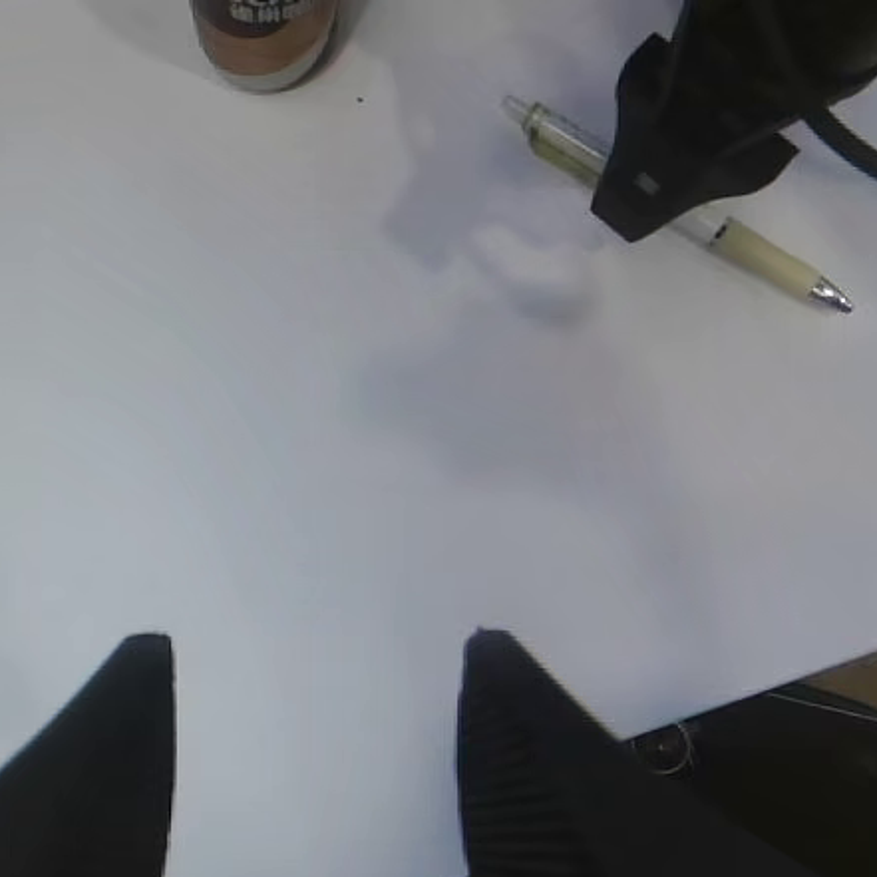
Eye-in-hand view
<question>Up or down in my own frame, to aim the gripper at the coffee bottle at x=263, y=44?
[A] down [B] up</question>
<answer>B</answer>
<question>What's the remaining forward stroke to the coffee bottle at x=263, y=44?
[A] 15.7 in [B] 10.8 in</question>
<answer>B</answer>
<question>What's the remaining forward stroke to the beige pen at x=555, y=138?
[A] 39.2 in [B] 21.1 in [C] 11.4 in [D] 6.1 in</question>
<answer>C</answer>
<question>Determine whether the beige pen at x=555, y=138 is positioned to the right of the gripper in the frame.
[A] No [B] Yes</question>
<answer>B</answer>
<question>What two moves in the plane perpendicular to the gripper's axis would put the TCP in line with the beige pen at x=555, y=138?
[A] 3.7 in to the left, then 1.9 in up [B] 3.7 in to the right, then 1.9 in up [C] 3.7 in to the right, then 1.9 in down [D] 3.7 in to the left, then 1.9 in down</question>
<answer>B</answer>
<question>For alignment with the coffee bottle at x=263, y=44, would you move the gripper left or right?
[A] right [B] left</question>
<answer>B</answer>
